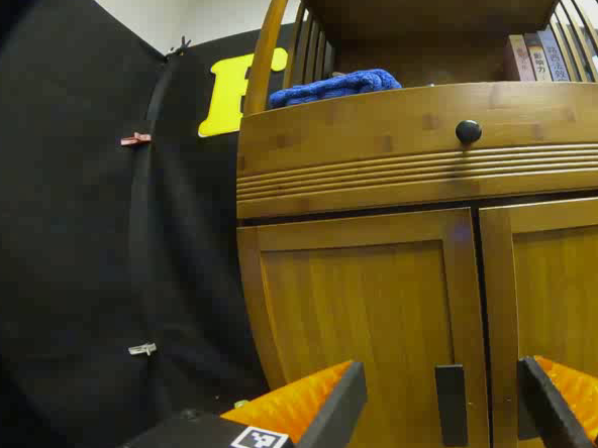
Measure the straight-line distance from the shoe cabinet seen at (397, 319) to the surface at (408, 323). Around 0.5 inches.
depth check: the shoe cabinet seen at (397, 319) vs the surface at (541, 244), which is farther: The shoe cabinet seen at (397, 319).
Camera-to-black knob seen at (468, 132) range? Around 11.1 inches.
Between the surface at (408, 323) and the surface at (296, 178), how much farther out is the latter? Around 2.1 inches.
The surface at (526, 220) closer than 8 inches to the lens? Nope.
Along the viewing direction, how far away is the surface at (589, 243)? Around 9.3 inches.
